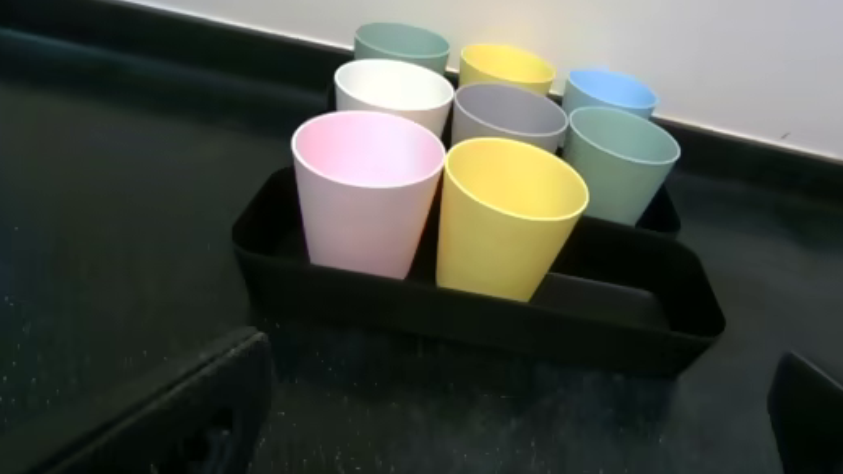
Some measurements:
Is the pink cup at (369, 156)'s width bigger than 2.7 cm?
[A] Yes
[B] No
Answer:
A
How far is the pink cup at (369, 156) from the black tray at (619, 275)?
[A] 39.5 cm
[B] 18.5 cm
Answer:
B
